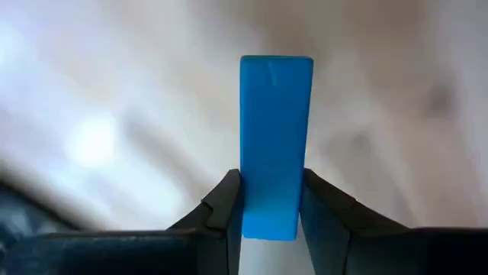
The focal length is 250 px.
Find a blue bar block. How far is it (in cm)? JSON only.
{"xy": [275, 76], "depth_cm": 7.8}
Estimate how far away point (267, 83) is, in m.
0.079
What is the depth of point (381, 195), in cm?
18.6
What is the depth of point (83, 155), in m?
0.215
